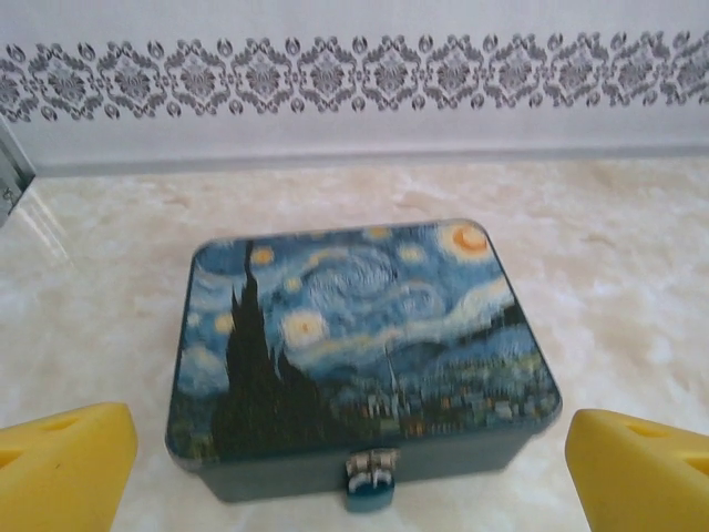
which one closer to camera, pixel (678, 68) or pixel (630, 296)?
pixel (630, 296)

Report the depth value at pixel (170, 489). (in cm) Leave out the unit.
23.6

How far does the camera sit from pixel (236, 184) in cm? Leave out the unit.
41.4

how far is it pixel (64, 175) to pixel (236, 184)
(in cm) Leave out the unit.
17.4

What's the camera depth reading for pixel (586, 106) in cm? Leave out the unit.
44.4

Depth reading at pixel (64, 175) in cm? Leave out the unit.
42.5

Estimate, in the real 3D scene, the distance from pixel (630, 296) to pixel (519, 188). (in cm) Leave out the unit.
13.9

